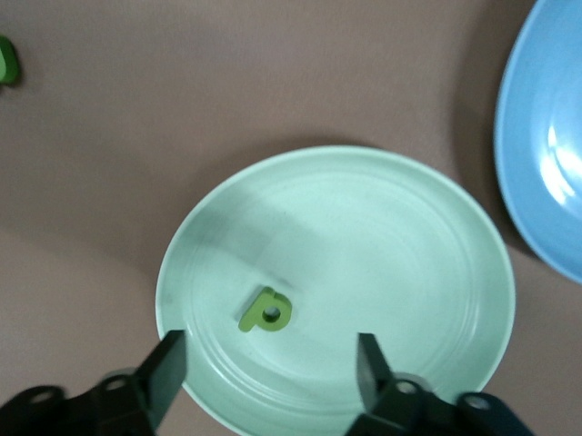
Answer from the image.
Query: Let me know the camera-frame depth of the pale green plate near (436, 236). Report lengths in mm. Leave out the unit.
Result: 196
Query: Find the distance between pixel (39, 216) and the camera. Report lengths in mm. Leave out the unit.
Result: 208
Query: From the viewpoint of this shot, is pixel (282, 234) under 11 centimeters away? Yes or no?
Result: No
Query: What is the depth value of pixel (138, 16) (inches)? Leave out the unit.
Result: 6.8
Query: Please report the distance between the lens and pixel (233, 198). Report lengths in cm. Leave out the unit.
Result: 18.5
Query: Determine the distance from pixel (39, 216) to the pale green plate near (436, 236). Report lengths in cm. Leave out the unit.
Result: 23.1
